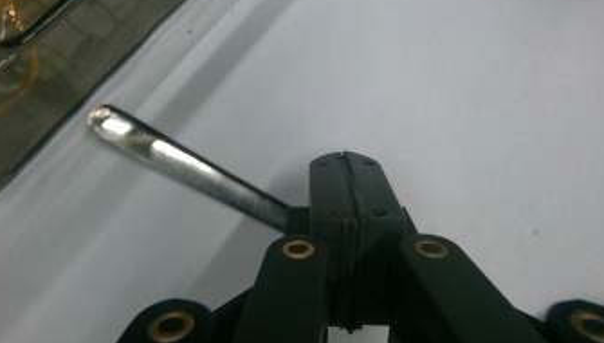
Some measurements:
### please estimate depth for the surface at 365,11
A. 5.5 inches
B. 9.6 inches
A.

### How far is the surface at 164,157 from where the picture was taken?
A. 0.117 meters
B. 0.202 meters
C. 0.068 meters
A.

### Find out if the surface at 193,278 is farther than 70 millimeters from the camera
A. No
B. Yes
B.

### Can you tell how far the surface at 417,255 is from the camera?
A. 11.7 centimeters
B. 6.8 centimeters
B.

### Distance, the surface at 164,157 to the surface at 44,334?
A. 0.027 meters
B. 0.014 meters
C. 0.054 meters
C.

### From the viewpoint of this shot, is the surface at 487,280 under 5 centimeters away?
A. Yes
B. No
B.

